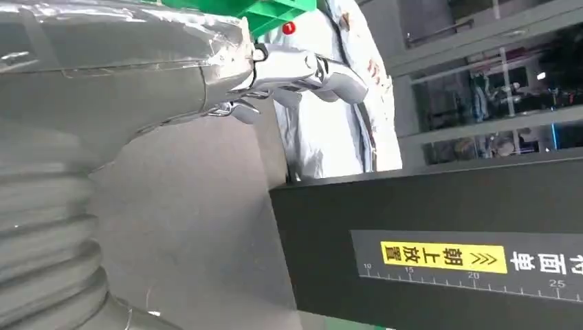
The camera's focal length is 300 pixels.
Which would the camera see as farther away: the point at column 331, row 150 or the point at column 436, row 226?
A) the point at column 436, row 226 B) the point at column 331, row 150
Answer:
B)
Say whether the point at column 531, row 175 sits closer to the lens than the point at column 464, row 279 does.
A) Yes B) No
Answer:
A)
camera to the point at column 405, row 304 distance pls
A) 163 millimeters B) 641 millimeters C) 406 millimeters D) 257 millimeters
Answer:
D)
Tell me how far into the scene the point at column 542, row 223 sits, measured from the camera.
A) 111 millimeters B) 329 millimeters C) 191 millimeters D) 65 millimeters
Answer:
C)
From where this photo was taken, how far away is the point at column 374, row 285?
A) 77 millimeters B) 271 millimeters C) 145 millimeters D) 508 millimeters
Answer:
B)
